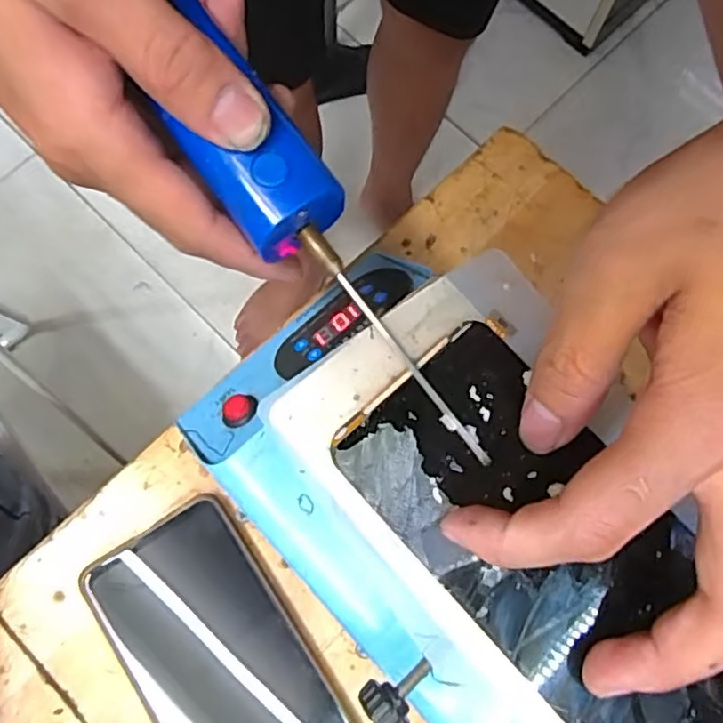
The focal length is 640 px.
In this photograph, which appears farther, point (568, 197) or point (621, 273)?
point (568, 197)

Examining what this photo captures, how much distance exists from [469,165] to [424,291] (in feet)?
0.644

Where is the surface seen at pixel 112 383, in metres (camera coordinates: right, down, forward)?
(-0.404, 0.037, 1.044)

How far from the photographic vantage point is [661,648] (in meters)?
0.174

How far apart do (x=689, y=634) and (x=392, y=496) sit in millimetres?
91

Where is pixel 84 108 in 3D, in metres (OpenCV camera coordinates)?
(-0.079, -0.072, 0.185)

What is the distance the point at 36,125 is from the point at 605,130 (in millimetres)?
1185

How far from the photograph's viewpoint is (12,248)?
108.5 cm

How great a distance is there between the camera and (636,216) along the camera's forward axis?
0.170 m

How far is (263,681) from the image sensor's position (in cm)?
30.0

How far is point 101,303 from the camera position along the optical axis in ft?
3.558

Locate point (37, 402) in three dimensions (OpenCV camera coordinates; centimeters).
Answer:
(-49.3, 6.3, 98.1)

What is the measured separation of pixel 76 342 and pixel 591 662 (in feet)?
3.370

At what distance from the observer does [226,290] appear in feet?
3.602

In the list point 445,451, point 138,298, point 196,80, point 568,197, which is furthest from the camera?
point 138,298

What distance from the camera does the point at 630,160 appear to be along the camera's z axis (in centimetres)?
119.1

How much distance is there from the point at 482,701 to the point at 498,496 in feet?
0.202

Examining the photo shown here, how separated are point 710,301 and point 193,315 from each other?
3.299ft

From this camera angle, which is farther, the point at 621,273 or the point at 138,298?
the point at 138,298

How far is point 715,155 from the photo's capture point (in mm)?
165

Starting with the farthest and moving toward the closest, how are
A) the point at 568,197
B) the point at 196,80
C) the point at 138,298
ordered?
1. the point at 138,298
2. the point at 568,197
3. the point at 196,80

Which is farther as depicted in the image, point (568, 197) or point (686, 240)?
point (568, 197)

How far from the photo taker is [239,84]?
0.639ft
